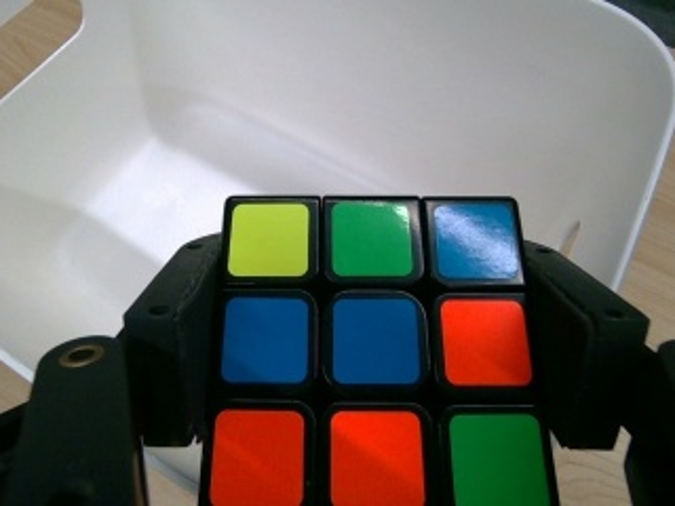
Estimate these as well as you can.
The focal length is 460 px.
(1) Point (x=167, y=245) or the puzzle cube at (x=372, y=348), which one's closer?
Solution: The puzzle cube at (x=372, y=348).
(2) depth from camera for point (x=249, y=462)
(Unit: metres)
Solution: Approximately 0.075 metres.
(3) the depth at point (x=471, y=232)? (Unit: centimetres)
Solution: Approximately 9.2 centimetres.
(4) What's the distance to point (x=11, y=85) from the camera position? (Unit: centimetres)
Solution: Approximately 33.3 centimetres.
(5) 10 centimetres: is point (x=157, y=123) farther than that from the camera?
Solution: Yes.
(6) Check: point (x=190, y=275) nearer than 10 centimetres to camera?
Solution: Yes.
